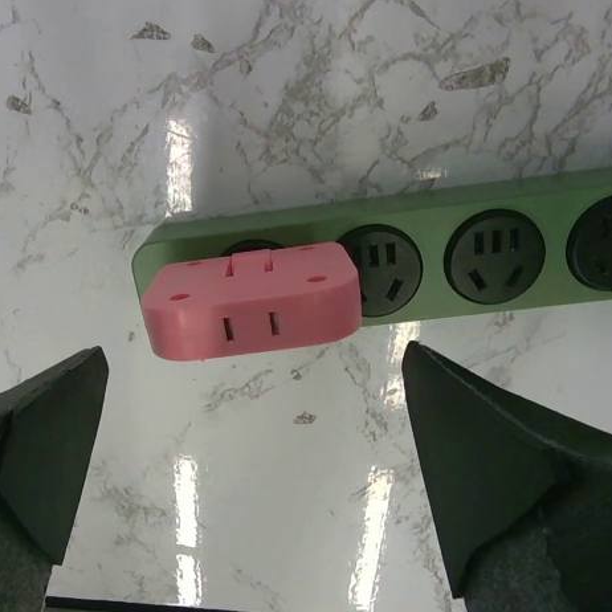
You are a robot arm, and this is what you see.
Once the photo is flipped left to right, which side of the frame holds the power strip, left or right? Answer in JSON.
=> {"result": "left"}
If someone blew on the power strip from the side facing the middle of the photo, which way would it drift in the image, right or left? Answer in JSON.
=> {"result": "right"}
